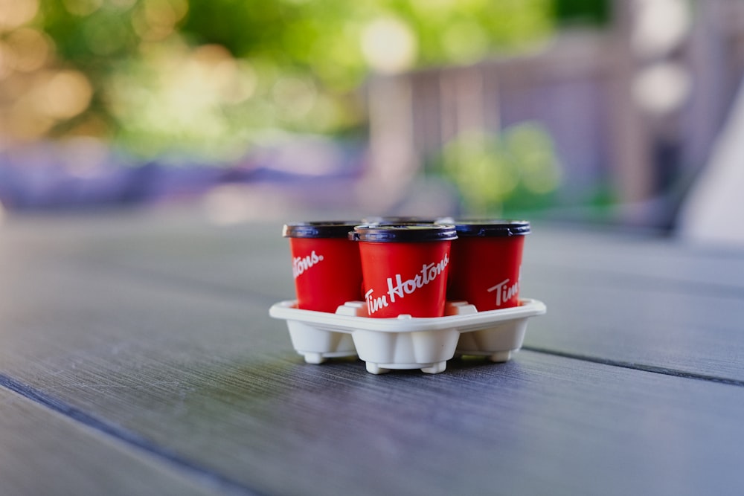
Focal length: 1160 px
Along whichever side is longest, how long is the plastic drink tray? Answer in centimetres. Answer: 6.7
How far does the plastic drink tray at (407, 335) sit from the red coffee cup at (405, 268)? Answer in centimetres. Answer: 1.8
Report the depth value at the red coffee cup at (405, 268). Answer in centimetres. Answer: 29.2
